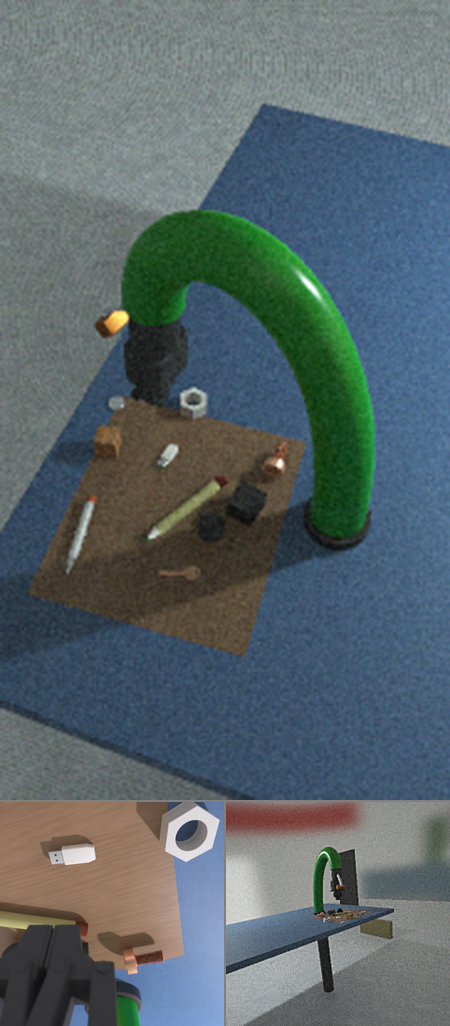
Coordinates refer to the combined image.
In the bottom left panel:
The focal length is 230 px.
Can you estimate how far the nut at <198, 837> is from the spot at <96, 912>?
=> 12.3 cm
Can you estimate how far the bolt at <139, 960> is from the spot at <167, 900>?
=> 8.2 cm
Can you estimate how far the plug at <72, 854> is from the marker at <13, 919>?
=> 9.5 cm
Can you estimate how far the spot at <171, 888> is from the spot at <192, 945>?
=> 10.0 cm
